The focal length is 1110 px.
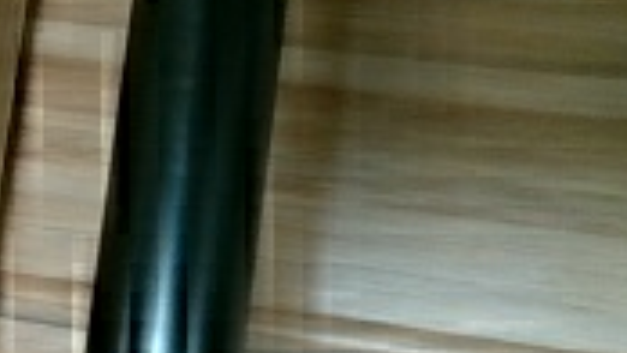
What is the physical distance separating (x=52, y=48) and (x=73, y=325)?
0.054m

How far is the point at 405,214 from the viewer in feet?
0.708

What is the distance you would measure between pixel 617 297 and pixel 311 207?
0.190 ft

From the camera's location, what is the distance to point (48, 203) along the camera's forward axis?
209mm

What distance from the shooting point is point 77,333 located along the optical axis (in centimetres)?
20.7

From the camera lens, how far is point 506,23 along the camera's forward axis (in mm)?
218

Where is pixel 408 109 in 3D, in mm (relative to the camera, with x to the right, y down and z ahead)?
(18, -13, 218)

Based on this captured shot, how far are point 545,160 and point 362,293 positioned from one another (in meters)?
0.042

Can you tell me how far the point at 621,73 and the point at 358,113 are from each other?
0.049 meters

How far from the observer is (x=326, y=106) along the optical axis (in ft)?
0.722

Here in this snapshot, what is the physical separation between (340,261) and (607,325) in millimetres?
49

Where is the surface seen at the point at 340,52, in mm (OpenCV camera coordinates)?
(5, -25, 221)

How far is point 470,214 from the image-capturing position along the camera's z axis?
0.704ft

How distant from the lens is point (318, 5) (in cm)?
22.3

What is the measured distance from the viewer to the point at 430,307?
21.4 cm

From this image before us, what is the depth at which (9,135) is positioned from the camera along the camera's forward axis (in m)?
0.210

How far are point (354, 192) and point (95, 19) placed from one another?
61mm

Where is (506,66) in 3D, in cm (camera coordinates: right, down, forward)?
(3.6, -2.1, 21.7)
